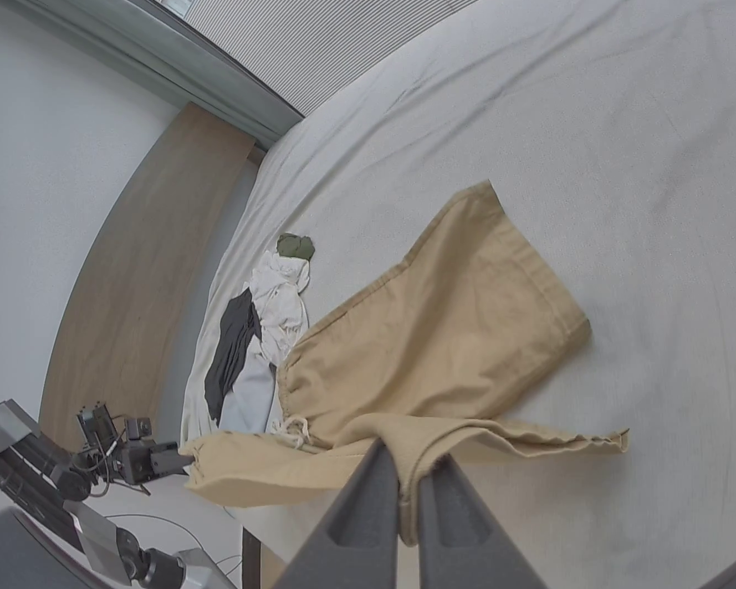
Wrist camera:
| distance from camera to pixel 476,278 | 31.9 centimetres |
| pixel 269,71 z-depth | 108.3 centimetres |
| pixel 437,57 ↔ pixel 269,71 distance | 89.3 centimetres |
| camera range to pixel 431,314 | 32.6 centimetres |
| which nearer pixel 604,334 or pixel 437,57 | Pixel 604,334 |
